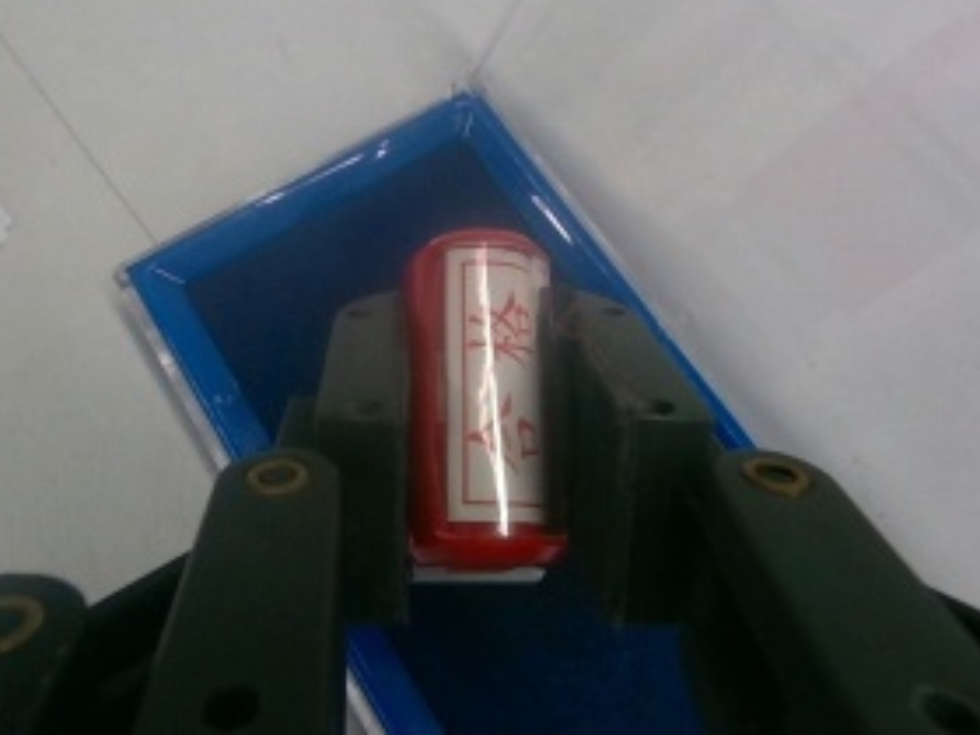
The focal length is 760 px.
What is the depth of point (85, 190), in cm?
17.1
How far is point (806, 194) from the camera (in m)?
0.179
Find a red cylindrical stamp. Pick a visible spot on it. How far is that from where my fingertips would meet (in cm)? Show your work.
Where the fingertips would meet: at (471, 358), depth ≈ 11.2 cm
Red cylindrical stamp: at (477, 278), depth ≈ 9.5 cm
Ahead = object depth − fingertip depth = 9.5 − 11.2 = -1.7 cm
Right of the fingertips ≈ -0.1 cm
Down from the fingertips ≈ -1.1 cm
Total distance = √(ahead² + right² + down²) = √((-1.7)² + (-0.1)² + (-1.1)²) = 2.0 cm
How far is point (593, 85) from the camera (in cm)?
18.7
